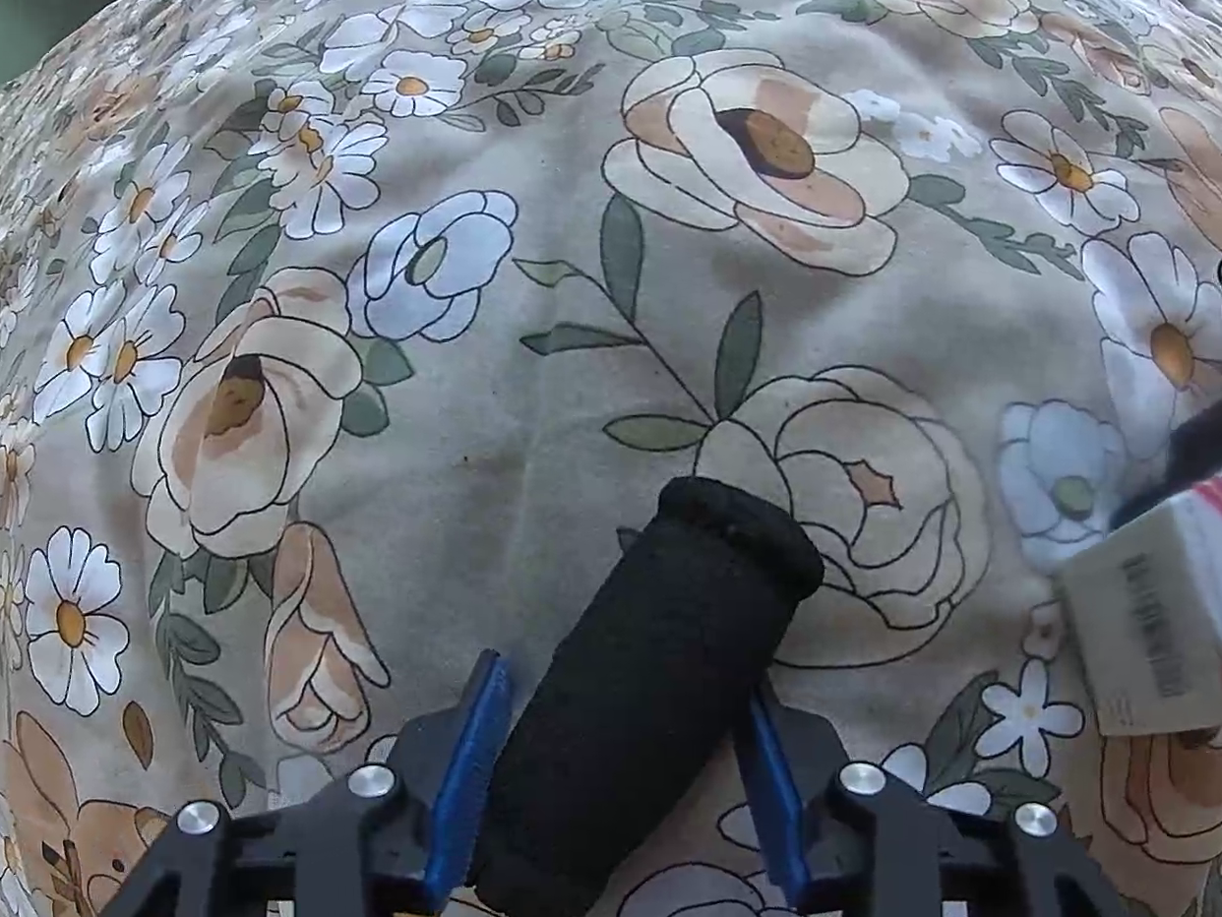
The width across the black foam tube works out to 0.031 metres.
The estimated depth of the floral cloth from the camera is 0.130 metres.
